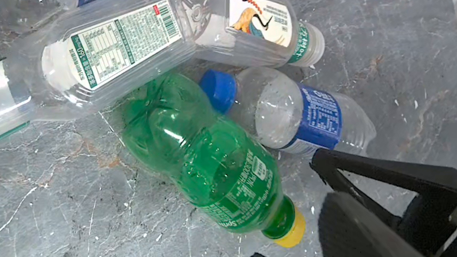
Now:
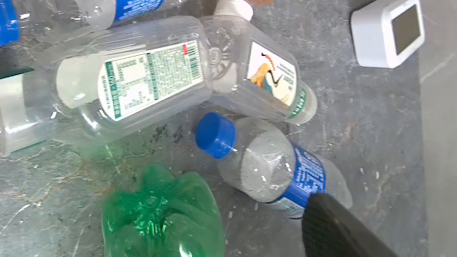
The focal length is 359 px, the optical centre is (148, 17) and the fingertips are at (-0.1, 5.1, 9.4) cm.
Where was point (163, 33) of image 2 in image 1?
out of view
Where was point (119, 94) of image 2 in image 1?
[91, 64]
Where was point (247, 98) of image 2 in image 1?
[237, 47]
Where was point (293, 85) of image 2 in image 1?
[288, 25]
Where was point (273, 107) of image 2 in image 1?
[269, 51]
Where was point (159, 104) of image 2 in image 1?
[137, 68]
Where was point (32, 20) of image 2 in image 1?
out of view
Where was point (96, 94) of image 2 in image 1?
[67, 68]
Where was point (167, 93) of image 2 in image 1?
[143, 55]
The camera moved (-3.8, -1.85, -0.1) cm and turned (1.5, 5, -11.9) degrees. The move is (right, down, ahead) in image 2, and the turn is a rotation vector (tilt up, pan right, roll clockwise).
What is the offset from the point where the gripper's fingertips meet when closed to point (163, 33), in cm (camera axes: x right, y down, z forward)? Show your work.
Same point in image 1: out of view, so can't triangulate
Estimated depth ~ 22.4 cm
Right of the camera = (x - centre x) * depth / focal length = (163 - 148) * 22.4 / 359 = 0.9 cm
Down from the camera = (y - centre y) * depth / focal length = (33 - 17) * 22.4 / 359 = 1.0 cm
From the fingertips = (right, down, depth) - fingertips = (0.9, 1.0, 22.4) - (-0.1, 5.1, 9.4) = (1.0, -4.1, 13.0) cm
Between the fingers? no
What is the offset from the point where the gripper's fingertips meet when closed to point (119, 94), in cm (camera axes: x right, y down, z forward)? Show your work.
Same point in image 1: (91, 64)
Lens distortion: small
With the camera's turn undone = (91, 64) rotated by (-1.5, -5, 11.9) degrees = (49, 58)
Disparity in x = 49 - 119 = -70 px
Pixels from centre = 49 - 148 = -99 px
Depth = (focal length * move right - pixels from centre * move ahead) / disparity = (359 * (-3.8) - (-99) * (-0.1)) / (-70) = (-1364.2 - 9.9) / (-70) = -1374.1 / (-70) = 19.6 cm
Right of the camera ~ -1.6 cm
Down from the camera ~ 4.0 cm
From the fingertips = (right, down, depth) - fingertips = (-1.6, 4.0, 19.6) - (-0.1, 5.1, 9.4) = (-1.5, -1.1, 10.2) cm
Between the fingers? no
